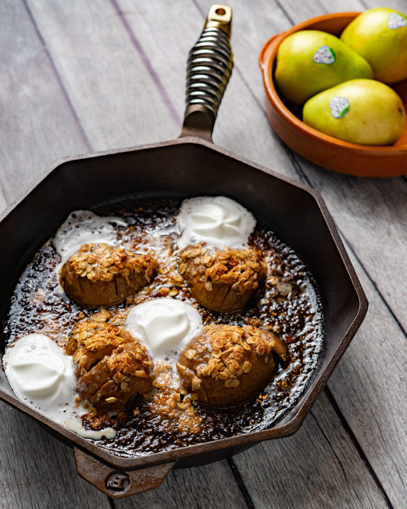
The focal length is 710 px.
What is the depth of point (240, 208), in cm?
66.4
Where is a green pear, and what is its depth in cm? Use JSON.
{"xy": [316, 64], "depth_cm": 71.0}
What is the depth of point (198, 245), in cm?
62.7
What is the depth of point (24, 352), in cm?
56.1
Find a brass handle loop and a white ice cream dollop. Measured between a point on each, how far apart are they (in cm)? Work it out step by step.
Brass handle loop: at (208, 73), depth ≈ 64.8 cm
White ice cream dollop: at (46, 382), depth ≈ 54.1 cm
Difference in the image plane ≈ 28.8 cm
Depth difference = 64.8 − 54.1 = 10.7 cm
Total distance = √(difference in the image plane² + depth difference²) = √(28.8² + 10.7²) = 30.7 cm
